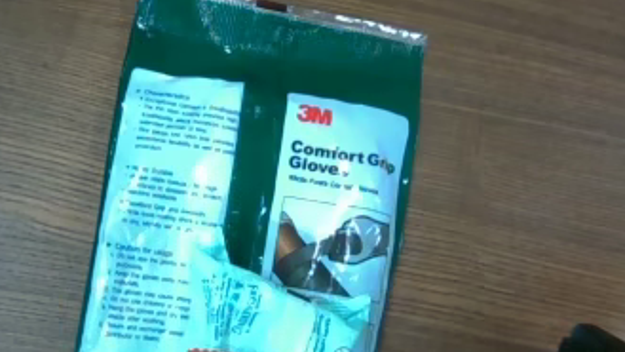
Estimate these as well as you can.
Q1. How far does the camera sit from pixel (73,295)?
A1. approx. 257 mm

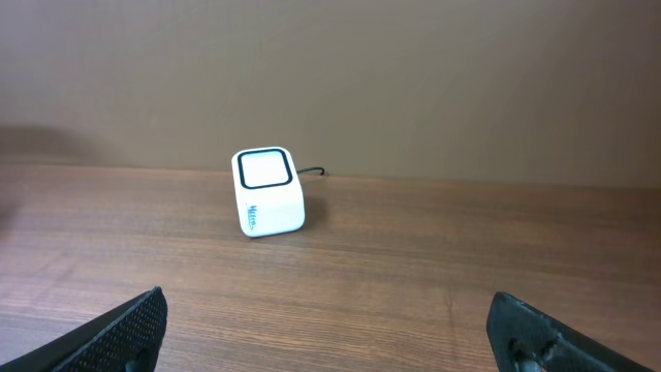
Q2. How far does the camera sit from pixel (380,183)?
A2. approx. 609 mm

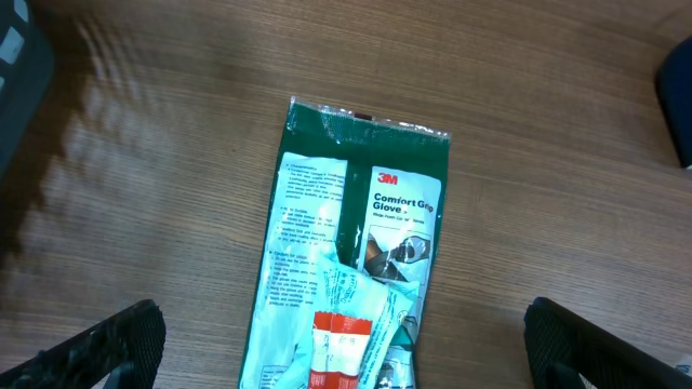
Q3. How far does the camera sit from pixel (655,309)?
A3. approx. 307 mm

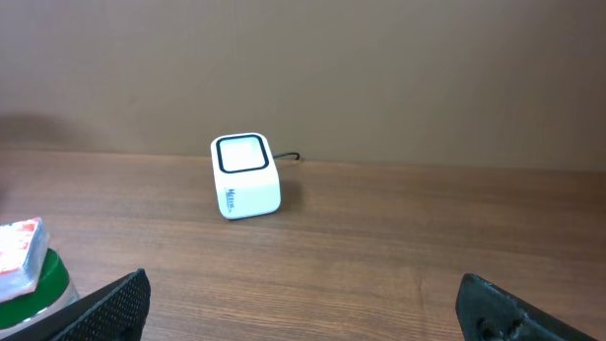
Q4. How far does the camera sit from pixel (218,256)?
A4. approx. 389 mm

